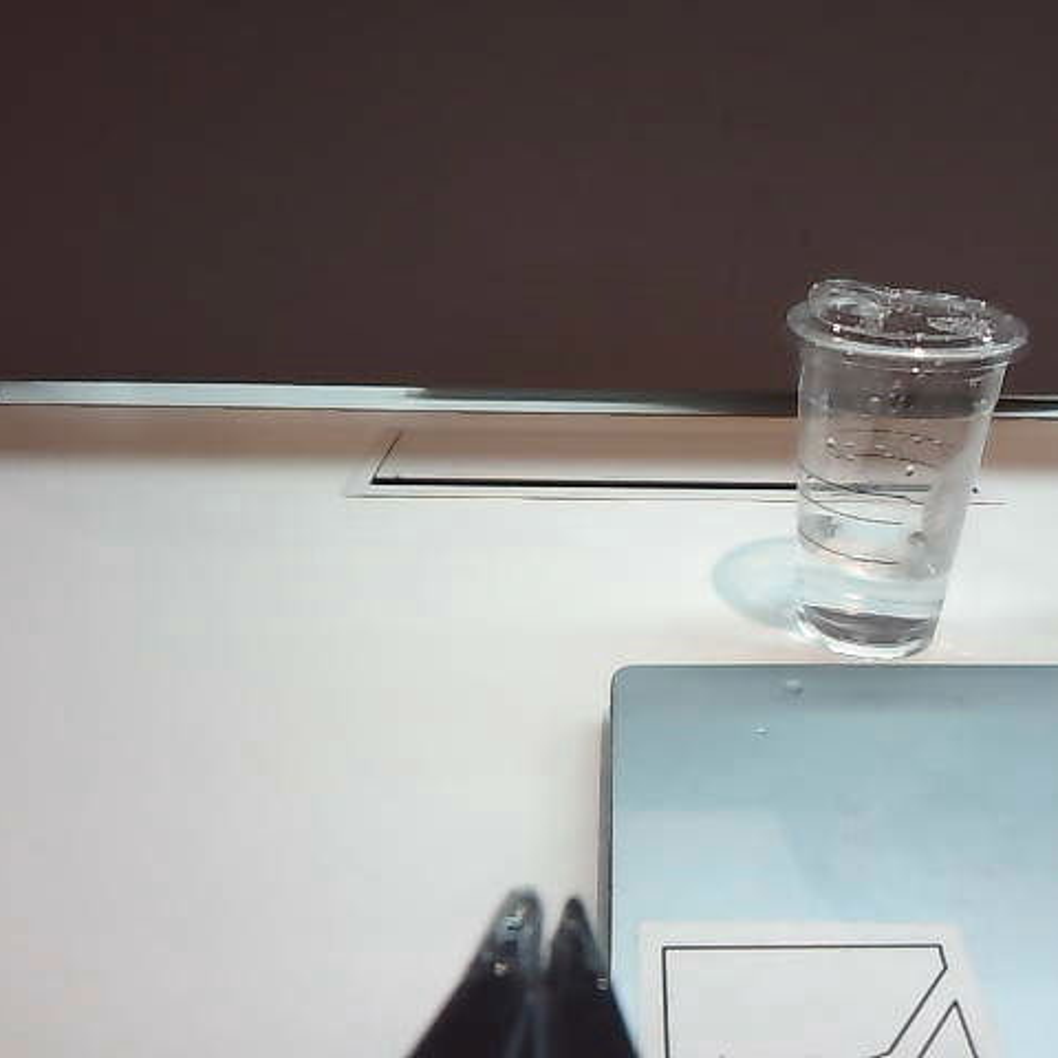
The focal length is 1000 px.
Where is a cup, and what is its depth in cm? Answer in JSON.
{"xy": [900, 364], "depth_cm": 38.6}
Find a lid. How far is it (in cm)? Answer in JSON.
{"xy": [851, 318], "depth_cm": 41.0}
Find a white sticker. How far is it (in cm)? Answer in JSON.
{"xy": [732, 990], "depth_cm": 26.8}
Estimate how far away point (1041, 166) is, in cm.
65.6
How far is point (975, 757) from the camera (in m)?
0.358
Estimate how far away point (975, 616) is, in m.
0.487
